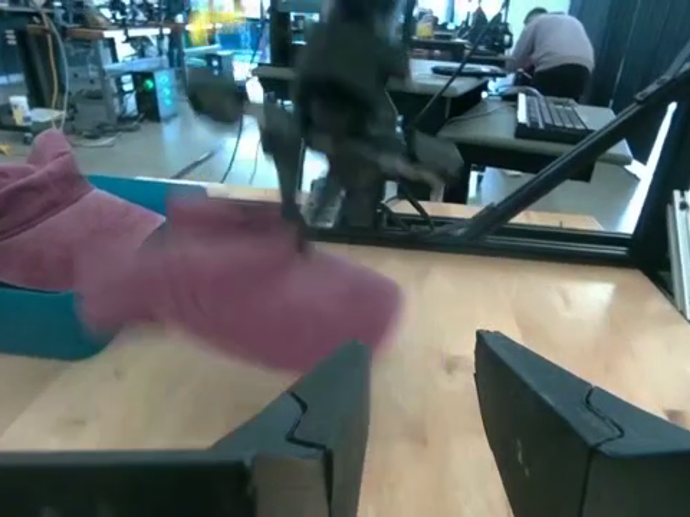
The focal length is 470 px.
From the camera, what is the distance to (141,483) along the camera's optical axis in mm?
37

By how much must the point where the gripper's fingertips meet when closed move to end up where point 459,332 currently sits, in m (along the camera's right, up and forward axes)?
(0.091, -0.050, 0.324)

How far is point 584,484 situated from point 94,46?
5.166 metres

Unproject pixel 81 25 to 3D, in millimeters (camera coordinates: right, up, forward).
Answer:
(-2224, 1975, 4072)

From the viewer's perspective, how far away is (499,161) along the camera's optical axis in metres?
0.870

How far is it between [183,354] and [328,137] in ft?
0.724

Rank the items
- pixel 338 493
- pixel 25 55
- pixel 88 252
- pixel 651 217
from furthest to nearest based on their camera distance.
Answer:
1. pixel 25 55
2. pixel 651 217
3. pixel 88 252
4. pixel 338 493

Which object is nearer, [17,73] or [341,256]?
[341,256]

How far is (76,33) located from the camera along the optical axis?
4.011m

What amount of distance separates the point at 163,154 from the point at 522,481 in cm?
410.3

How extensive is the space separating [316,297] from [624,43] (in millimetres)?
4494

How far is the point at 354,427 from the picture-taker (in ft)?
0.252

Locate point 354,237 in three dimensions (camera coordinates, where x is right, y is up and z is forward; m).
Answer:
(0.013, 0.026, 0.591)

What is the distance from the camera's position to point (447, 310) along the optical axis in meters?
0.465

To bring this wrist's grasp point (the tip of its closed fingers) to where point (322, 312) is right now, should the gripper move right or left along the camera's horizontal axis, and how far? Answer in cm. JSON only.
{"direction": "left", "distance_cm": 3.1}

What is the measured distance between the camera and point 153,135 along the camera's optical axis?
168.86 inches

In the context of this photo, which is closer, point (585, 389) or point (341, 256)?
point (585, 389)

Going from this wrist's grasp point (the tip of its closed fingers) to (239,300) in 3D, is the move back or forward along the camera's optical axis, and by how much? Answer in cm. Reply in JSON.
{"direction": "forward", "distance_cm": 19.0}

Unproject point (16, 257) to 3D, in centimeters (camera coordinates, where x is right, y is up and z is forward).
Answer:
(-25.6, 0.0, 37.8)

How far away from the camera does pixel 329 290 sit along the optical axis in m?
0.309

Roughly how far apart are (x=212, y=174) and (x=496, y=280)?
304.6cm

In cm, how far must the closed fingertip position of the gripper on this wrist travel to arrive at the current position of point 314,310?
19.6

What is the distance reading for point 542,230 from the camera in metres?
0.605

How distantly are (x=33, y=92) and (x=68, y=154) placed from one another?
14.849 ft

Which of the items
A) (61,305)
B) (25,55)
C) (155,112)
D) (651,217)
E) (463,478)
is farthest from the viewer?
(155,112)

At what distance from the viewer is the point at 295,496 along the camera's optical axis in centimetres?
4.6

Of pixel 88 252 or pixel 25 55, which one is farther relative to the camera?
pixel 25 55
